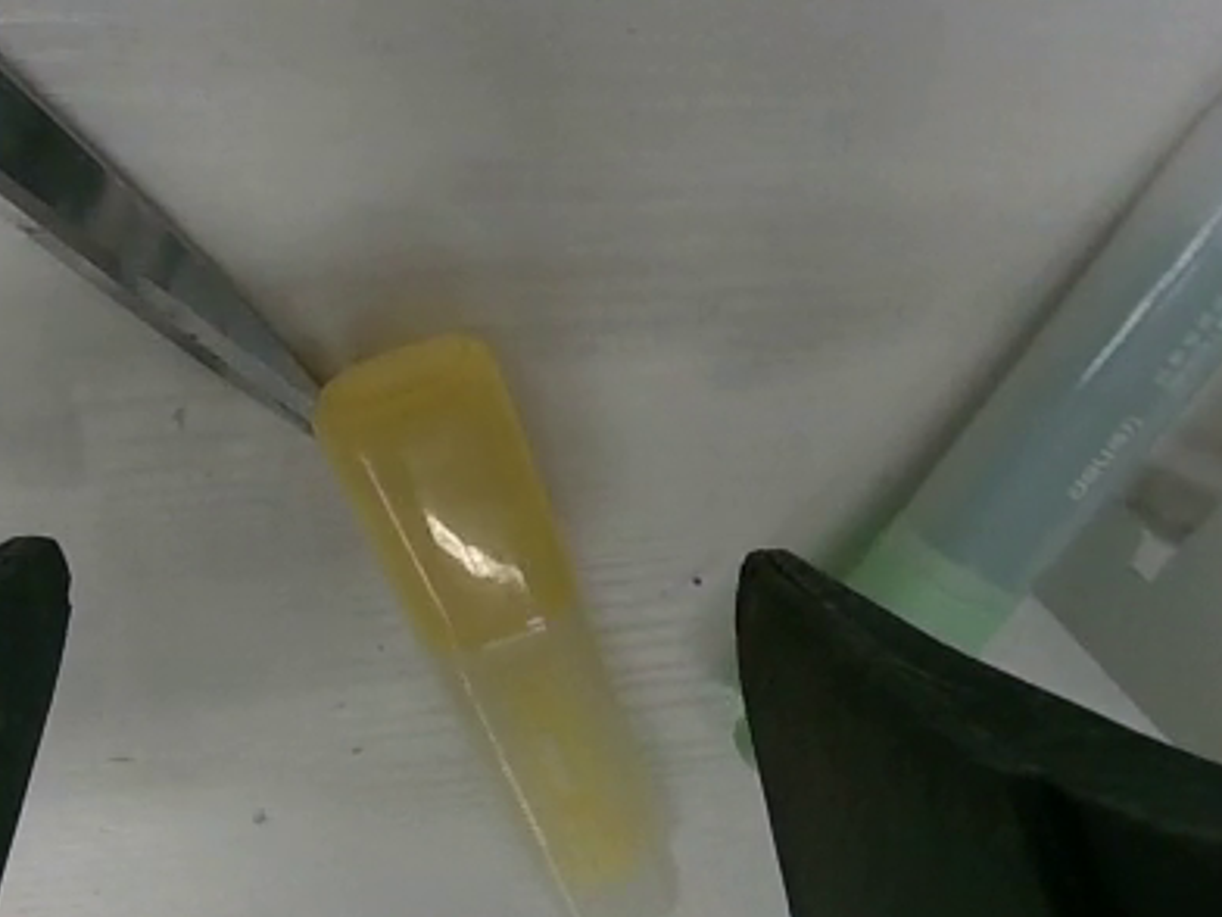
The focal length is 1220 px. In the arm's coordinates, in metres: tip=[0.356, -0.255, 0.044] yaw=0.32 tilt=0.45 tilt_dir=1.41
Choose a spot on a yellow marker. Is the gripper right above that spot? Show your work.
Yellow marker: pixel (422, 425)
Going straight down, the gripper lands at: (388, 545)
Gap right in the picture ≈ 0.004 m
Gap up in the picture ≈ 0.018 m
Picture right, in the arm's axes = (cos(yaw), sin(yaw)) = (cos(0.32), sin(0.32)) = (0.949, 0.315)
Picture up, in the arm's axes = (-sin(yaw), cos(yaw)) = (-0.315, 0.949)
Move = gap right × picture right + gap up × picture up = 0.004 × (0.949, 0.315) + 0.018 × (-0.315, 0.949) = (-0.002, 0.018) m
Goal = tip + move = (0.356, -0.255) + (-0.002, 0.018) = (0.354, -0.237) m
Length of the move = √((-0.002)² + 0.018²) = 0.018 m
Lined up (within 0.02 m)? 0.018 < 0.02, so yes
